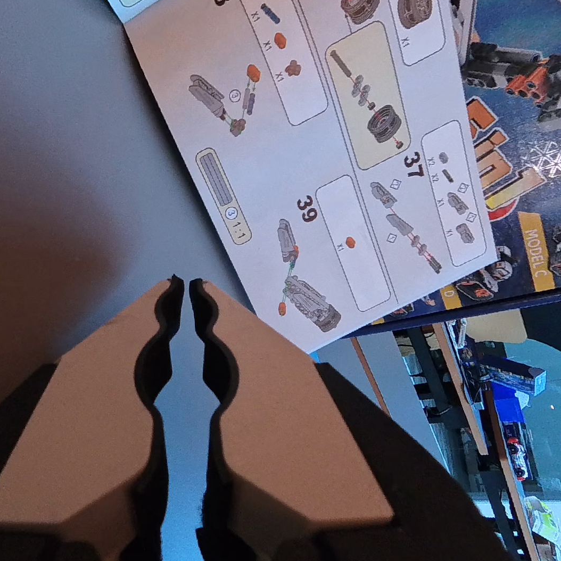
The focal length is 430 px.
Am I right that the open instruction booklet at (291, 83) is closer to the camera than the spot at pixel (475, 489), or not? Answer in JSON.
Answer: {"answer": true}
Straight-line distance, the open instruction booklet at (291, 83) to the spot at pixel (475, 489), in inches? Answer in JSON.
Answer: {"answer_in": 225.2}
How far is the spot at pixel (196, 293) from where the picture was taken, in inches? Answer in JSON.
Answer: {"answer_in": 4.8}
